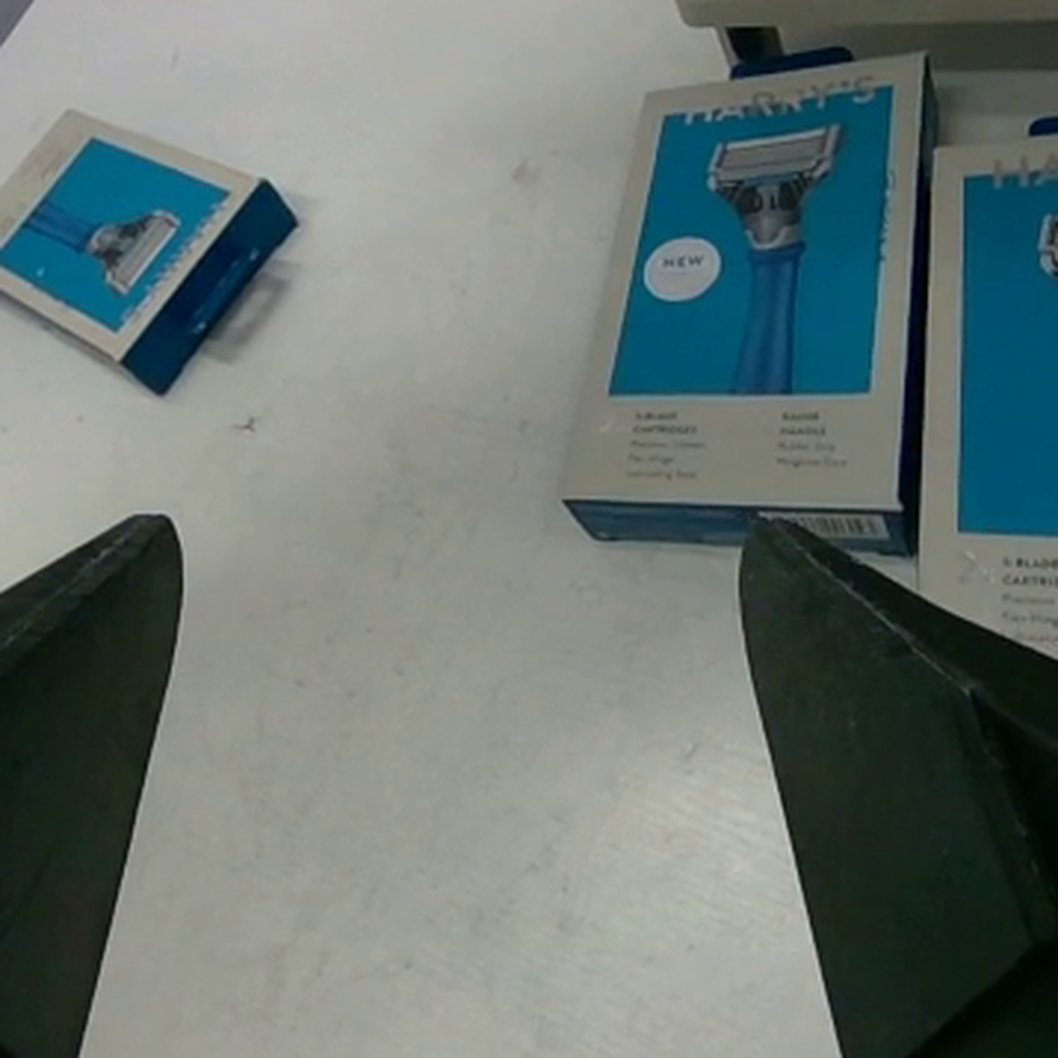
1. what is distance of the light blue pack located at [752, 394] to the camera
The camera is separated from the light blue pack located at [752, 394] by 0.389 metres.
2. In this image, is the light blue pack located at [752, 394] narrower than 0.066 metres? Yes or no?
No
